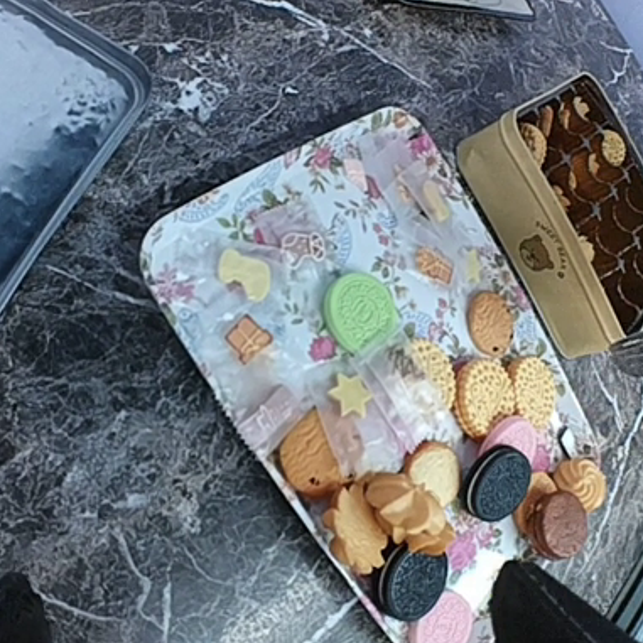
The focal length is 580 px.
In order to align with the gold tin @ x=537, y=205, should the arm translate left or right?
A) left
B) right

B) right

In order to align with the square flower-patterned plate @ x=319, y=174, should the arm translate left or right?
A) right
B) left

A) right

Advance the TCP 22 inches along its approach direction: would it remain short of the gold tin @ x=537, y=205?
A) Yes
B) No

B) No

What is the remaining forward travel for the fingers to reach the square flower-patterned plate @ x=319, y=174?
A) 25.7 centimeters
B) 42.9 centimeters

A) 25.7 centimeters

